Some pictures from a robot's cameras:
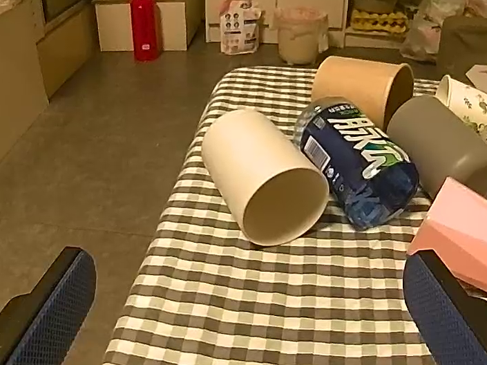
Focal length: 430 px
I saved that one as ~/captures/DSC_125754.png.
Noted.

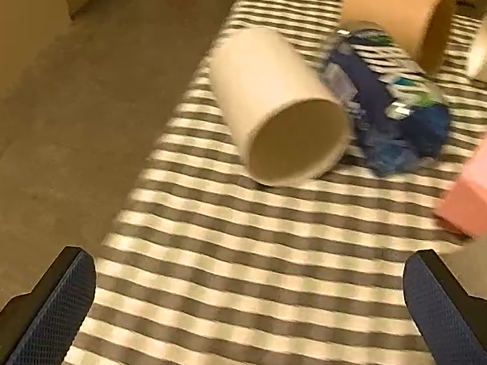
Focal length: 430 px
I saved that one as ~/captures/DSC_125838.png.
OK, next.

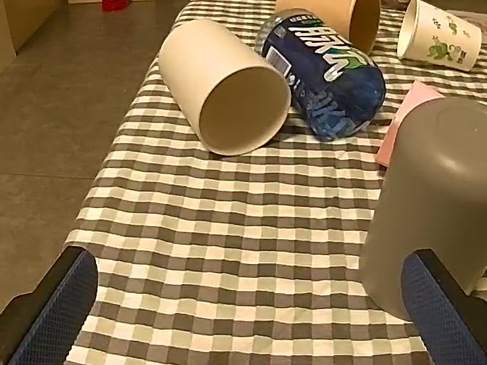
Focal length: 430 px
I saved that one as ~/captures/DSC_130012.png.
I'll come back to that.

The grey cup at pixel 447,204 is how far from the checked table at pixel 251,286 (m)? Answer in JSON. {"estimate_m": 0.114}
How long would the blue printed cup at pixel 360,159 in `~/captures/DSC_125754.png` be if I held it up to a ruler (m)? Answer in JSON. {"estimate_m": 0.111}
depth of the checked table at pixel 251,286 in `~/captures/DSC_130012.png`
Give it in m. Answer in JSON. {"estimate_m": 0.219}
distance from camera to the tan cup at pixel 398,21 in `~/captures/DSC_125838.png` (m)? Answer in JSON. {"estimate_m": 0.337}
